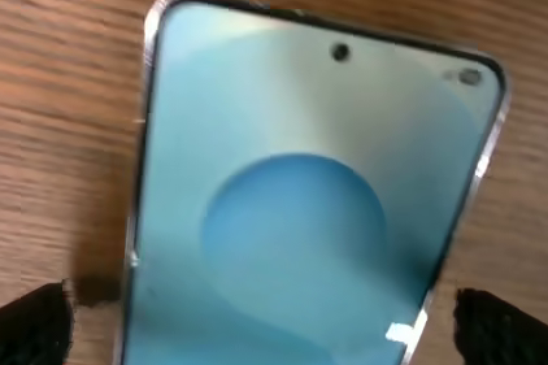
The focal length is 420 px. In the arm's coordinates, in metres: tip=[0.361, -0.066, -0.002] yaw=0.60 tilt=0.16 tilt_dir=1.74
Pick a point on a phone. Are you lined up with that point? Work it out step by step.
Phone: at (323, 121)
Where the gripper would land: (265, 292)
Gap right in the image ≈ 0.012 m
Gap up in the image ≈ 0.043 m
Image right, in the arm's axes = (cos(yaw), sin(yaw)) = (cos(0.60), sin(0.60)) = (0.825, 0.565)
Image up, in the arm's axes = (-sin(yaw), cos(yaw)) = (-0.565, 0.825)
Move = gap right · image right + gap up · image up = 0.012 · (0.825, 0.565) + 0.043 · (-0.565, 0.825) = (-0.014, 0.042) m
Goal = tip + move = (0.361, -0.066) + (-0.014, 0.042) = (0.347, -0.024) m
Distance to move = √((-0.014)² + 0.042²) = 0.044 m
Lined up (within 0.02 m)? 0.044 ≥ 0.02, so no
